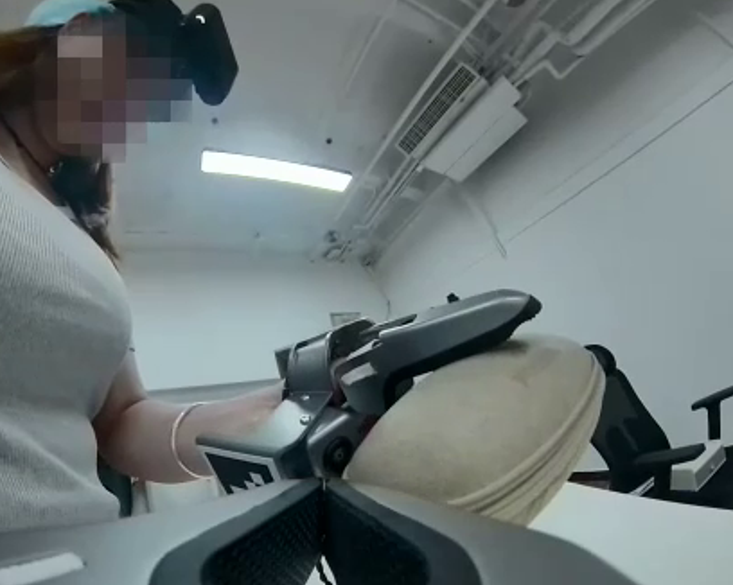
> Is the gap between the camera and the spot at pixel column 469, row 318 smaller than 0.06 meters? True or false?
false
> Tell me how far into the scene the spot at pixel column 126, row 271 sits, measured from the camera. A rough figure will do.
about 2.2 meters
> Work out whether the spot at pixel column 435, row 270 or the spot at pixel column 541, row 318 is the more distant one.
the spot at pixel column 435, row 270
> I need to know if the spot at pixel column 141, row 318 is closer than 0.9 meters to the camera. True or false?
false
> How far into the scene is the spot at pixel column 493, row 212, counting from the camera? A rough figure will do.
about 2.4 meters
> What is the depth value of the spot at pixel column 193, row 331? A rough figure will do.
about 2.3 meters
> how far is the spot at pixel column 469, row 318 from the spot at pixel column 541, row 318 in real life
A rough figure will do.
about 2.3 meters
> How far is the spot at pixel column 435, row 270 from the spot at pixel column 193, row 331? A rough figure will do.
about 2.5 meters
